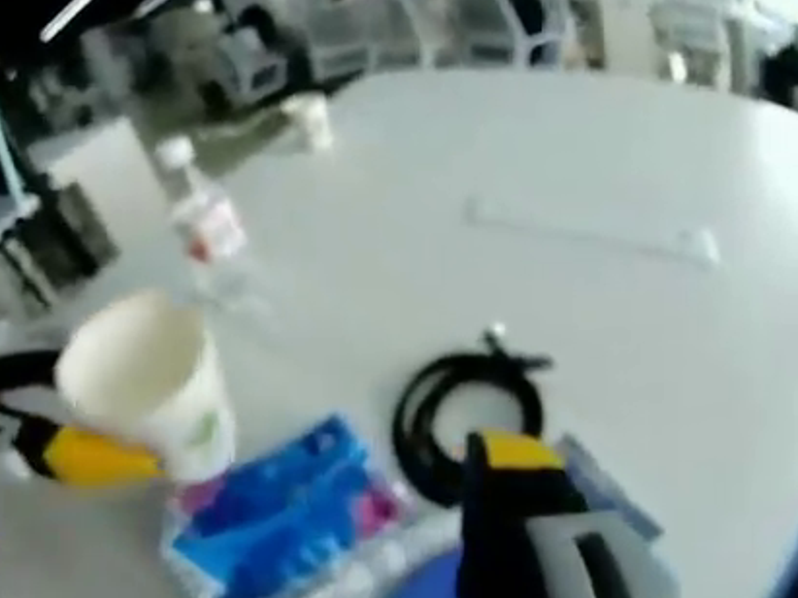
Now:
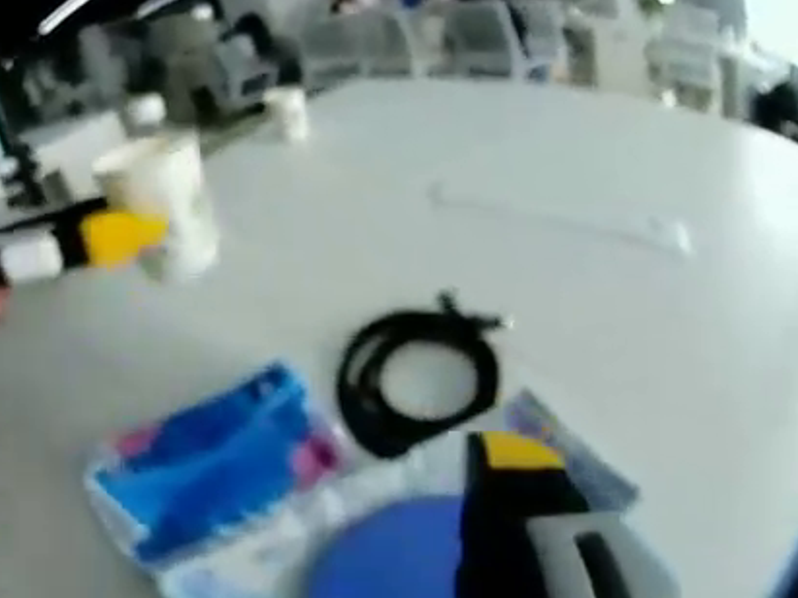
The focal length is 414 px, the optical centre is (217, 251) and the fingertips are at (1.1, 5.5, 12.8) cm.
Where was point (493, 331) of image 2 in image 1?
[537, 371]
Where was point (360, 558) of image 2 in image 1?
out of view
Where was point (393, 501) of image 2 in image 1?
[449, 548]
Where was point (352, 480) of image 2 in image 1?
[413, 531]
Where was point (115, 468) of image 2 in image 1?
[188, 532]
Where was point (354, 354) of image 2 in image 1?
[407, 401]
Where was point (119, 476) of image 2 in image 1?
[194, 541]
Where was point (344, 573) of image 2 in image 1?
out of view
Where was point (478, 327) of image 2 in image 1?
[523, 367]
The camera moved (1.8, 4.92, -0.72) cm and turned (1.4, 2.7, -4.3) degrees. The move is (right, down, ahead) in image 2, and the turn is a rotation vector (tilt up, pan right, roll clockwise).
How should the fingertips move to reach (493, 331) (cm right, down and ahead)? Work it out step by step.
In image 1: (537, 371)
Lens distortion: too large to triangulate
Estimated depth ~ 23.3 cm
Right of the camera ~ 18.8 cm
Down from the camera ~ 5.5 cm
From the fingertips = (right, down, depth) - fingertips = (18.8, 5.5, 23.3) - (1.1, 5.5, 12.8) = (17.7, 0.0, 10.5) cm
Is that point where the fingertips would close? no
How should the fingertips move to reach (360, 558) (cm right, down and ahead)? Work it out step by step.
In image 1: out of view, so can't triangulate
Estimated depth ~ 13.8 cm
Right of the camera ~ 6.3 cm
Down from the camera ~ 13.6 cm
From the fingertips = (right, down, depth) - fingertips = (6.3, 13.6, 13.8) - (1.1, 5.5, 12.8) = (5.2, 8.1, 1.0) cm
Is that point where the fingertips would close? no
